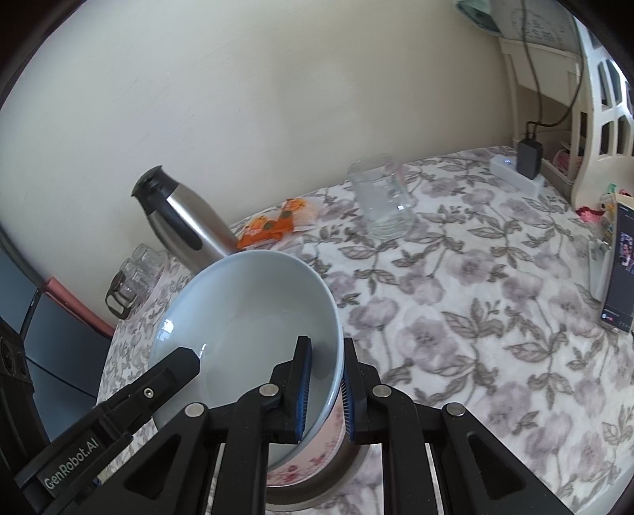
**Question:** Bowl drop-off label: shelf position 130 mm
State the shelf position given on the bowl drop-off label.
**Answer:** The shelf position is 130 mm.

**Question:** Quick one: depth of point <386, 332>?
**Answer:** 11.4 inches

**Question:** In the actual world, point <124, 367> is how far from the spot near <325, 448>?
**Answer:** 24.6 inches

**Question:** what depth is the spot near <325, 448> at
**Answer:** 7.8 inches

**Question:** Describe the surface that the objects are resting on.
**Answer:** The objects are on a table covered with a white cloth with a grey floral pattern.

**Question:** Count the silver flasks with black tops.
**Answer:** One flask

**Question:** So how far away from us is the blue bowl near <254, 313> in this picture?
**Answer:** 5.6 inches

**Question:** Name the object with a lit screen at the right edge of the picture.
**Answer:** A smartphone

